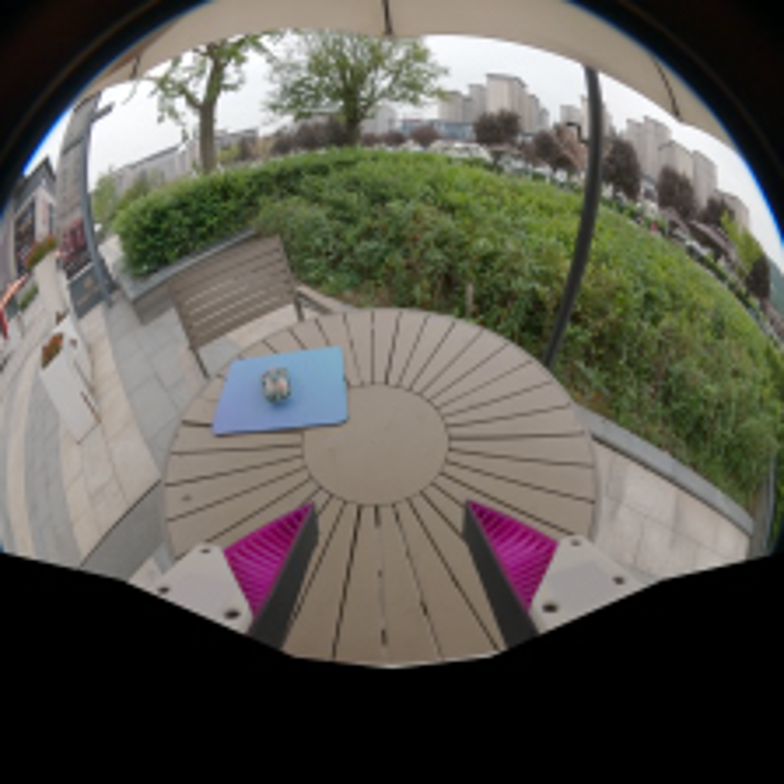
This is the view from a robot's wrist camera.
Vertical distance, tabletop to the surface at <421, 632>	0.0 inches
